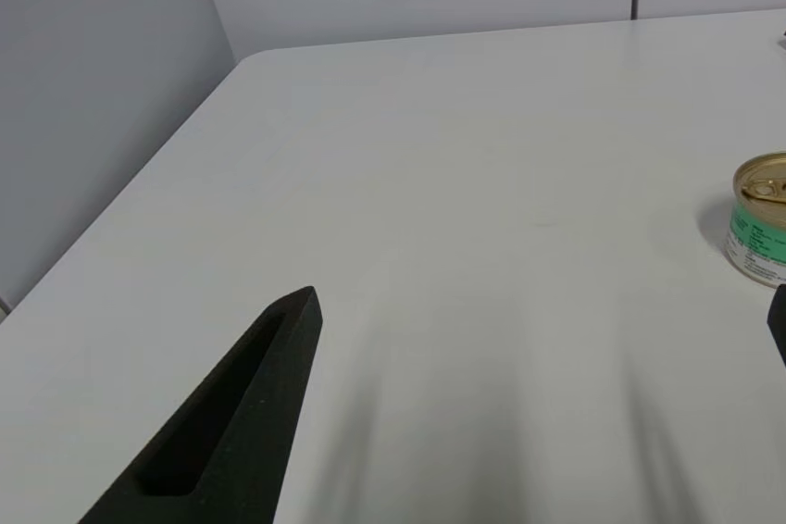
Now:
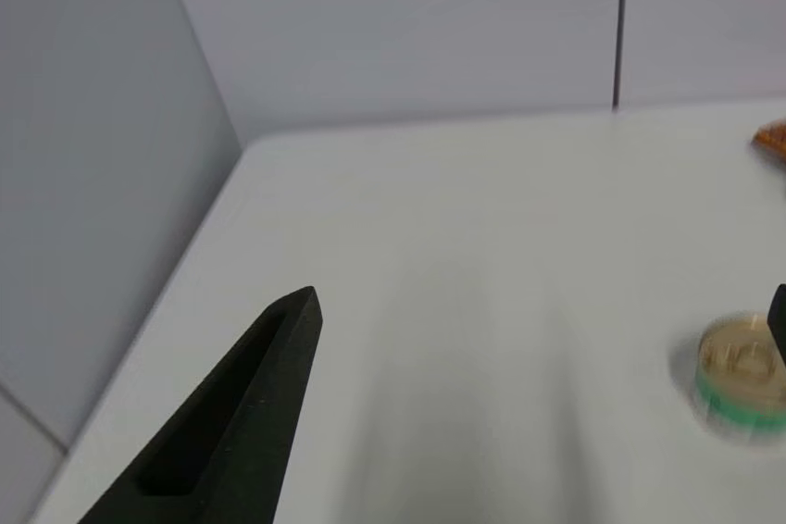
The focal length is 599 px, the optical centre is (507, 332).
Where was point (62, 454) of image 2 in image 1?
[4, 312]
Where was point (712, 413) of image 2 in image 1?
[751, 257]
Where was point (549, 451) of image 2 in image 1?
[558, 302]
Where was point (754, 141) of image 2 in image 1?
out of view
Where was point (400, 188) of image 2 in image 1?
[400, 86]
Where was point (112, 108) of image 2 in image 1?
out of view
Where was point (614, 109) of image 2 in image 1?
[632, 20]
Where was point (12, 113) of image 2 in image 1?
out of view
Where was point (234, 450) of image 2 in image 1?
on the gripper
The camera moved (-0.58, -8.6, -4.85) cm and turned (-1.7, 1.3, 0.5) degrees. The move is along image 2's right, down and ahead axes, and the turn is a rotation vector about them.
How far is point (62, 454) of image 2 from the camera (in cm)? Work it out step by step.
Match in image 1: (4, 312)
Lens distortion: small
Corrected for the turn = (4, 312) rotated by (1.7, -1.3, -0.5) degrees = (-21, 298)
Parallax in y = 298 - 454 = -156 px
Pixels from centre = 298 - 332 = -34 px
Depth = (focal length × move down - pixels from centre × move ahead) / parallax = (599 × (-8.6) - (-34) × (-4.85)) / (-156) = (-5151.4 - 164.9) / (-156) = -5316.3 / (-156) = 34.1 cm
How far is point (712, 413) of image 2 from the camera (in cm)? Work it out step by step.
Match in image 1: (751, 257)
Lens distortion: small
Corrected for the turn = (751, 257) rotated by (1.7, -1.3, -0.5) degrees = (736, 238)
Parallax in y = 238 - 413 = -175 px
Pixels from centre = 238 - 332 = -94 px
Depth = (focal length × move down - pixels from centre × move ahead) / parallax = (599 × (-8.6) - (-94) × (-4.85)) / (-175) = (-5151.4 - 455.9) / (-175) = -5607.3 / (-175) = 32.0 cm
